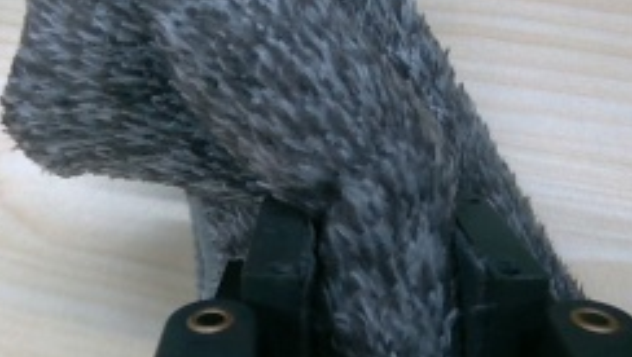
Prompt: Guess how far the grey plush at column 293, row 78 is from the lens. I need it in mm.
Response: 81 millimeters

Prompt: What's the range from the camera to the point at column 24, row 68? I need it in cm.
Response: 9.5 centimeters

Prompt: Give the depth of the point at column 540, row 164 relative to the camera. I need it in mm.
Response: 160 millimeters

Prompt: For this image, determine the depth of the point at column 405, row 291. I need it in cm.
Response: 7.8 centimeters

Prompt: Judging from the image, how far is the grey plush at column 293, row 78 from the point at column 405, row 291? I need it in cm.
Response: 3.4 centimeters

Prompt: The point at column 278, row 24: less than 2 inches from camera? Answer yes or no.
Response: no

